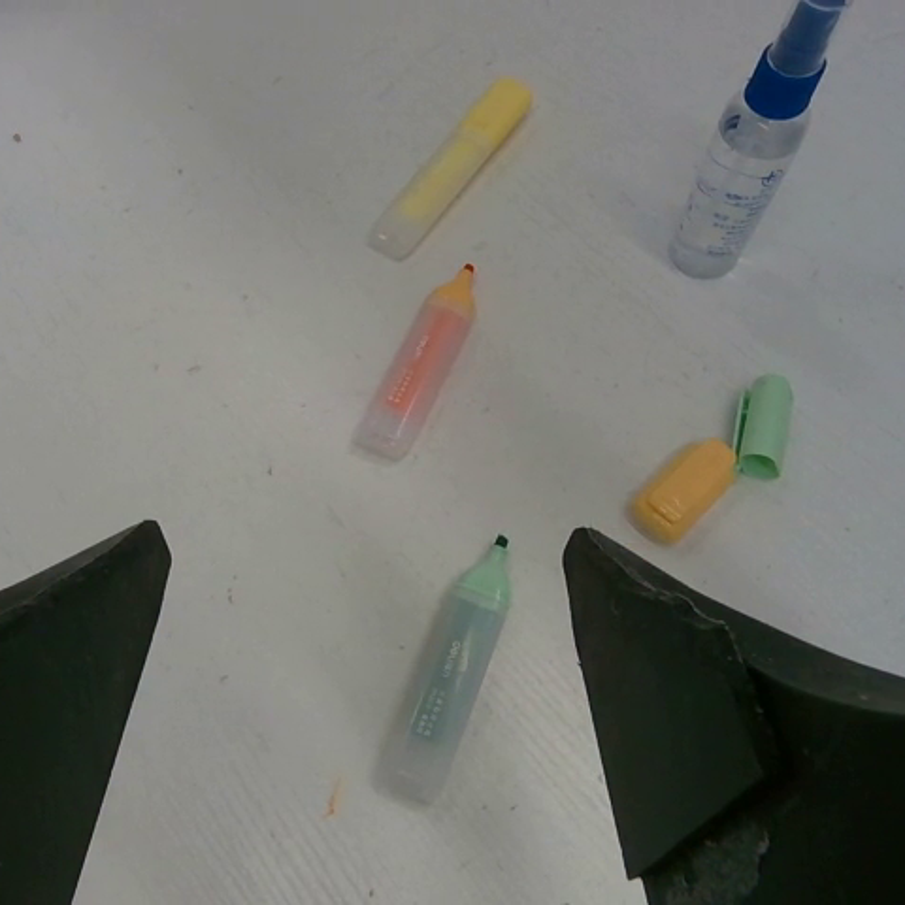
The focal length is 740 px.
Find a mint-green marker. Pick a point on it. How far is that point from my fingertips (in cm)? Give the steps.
Where the fingertips would meet: at (363, 546), depth ≈ 14.9 cm
Mint-green marker: at (479, 598), depth ≈ 28.5 cm
Forward = object depth − fingertip depth = 28.5 − 14.9 = 13.6 cm
Right of the fingertips ≈ 3.9 cm
Down from the fingertips ≈ 3.5 cm
Total distance = √(forward² + right² + down²) = √(13.6² + 3.9² + 3.5²) = 14.6 cm
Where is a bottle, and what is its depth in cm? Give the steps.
Location: (764, 121)
Edge pixels: (722, 115), (797, 150)
Span in pixels = √((797 − 722)² + (150 − 115)²) = 83 px
Actual span ≈ 3.1 cm
Distance = focal length × actual span / span in pixels = 740 × 3.1 / 83 = 27.6 cm
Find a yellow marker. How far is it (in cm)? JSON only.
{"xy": [500, 108], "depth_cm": 37.6}
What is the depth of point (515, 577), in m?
0.30
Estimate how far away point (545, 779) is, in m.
0.27
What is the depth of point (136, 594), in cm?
13.3
